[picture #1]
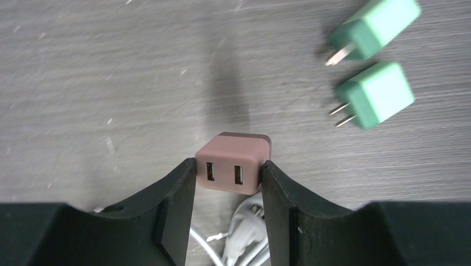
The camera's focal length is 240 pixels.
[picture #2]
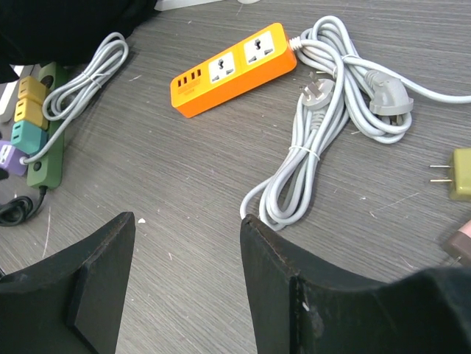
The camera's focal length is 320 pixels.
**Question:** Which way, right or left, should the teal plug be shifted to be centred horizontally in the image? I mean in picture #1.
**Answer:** left

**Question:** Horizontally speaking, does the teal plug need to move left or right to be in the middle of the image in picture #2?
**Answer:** right

